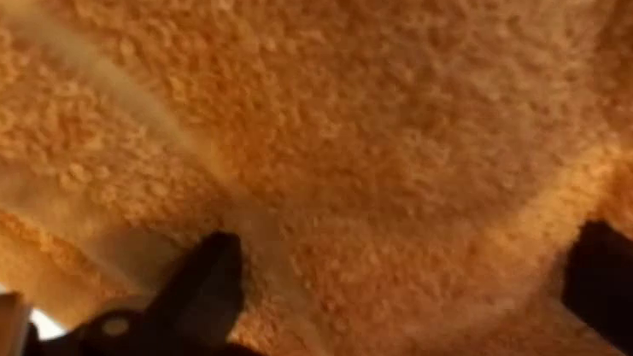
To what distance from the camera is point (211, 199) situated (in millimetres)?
133

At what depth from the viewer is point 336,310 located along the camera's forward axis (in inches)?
5.44

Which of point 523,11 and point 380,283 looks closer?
point 523,11

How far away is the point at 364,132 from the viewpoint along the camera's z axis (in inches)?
4.83

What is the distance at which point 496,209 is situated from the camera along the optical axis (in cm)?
13.2

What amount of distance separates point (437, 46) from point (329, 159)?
0.101 feet

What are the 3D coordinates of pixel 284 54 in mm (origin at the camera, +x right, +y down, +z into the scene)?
(-6, -23, 117)

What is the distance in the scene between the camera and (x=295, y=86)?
120mm

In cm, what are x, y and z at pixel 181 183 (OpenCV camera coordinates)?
(-2.8, 0.1, 13.0)

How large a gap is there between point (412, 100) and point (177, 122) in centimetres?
4.6

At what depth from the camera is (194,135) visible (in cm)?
12.6

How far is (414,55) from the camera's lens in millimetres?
114

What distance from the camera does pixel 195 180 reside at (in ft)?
0.428

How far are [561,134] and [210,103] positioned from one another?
2.74 inches

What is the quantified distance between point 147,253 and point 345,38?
63 mm

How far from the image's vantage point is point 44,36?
0.111m

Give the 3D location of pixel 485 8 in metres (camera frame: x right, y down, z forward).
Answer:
(0.029, -0.030, 0.110)

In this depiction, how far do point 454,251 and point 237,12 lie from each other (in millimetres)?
67

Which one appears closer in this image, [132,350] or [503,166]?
[132,350]

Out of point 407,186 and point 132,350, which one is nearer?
point 132,350
